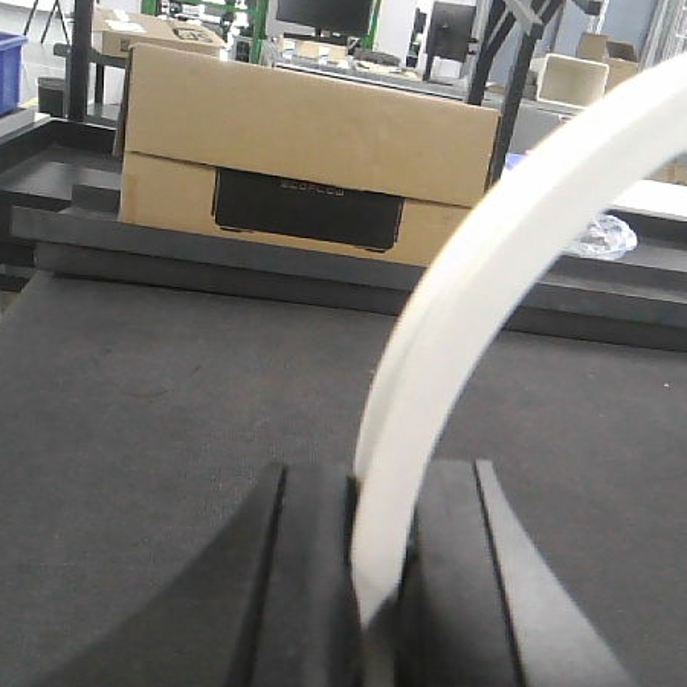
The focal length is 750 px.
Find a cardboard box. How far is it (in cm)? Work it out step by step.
Pixel: (309, 162)
Edge pixels: (287, 245), (317, 76)
Span in the image = √((317 - 287)² + (245 - 76)²) = 172 px
Actual span ≈ 21.6 cm
Distance = focal length × actual span / span in the image = 750 × 21.6 / 172 = 94.2 cm
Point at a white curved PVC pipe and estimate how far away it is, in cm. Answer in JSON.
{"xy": [512, 238], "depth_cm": 8.3}
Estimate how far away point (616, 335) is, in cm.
107.8
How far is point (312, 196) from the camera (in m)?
0.975
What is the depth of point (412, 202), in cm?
99.6
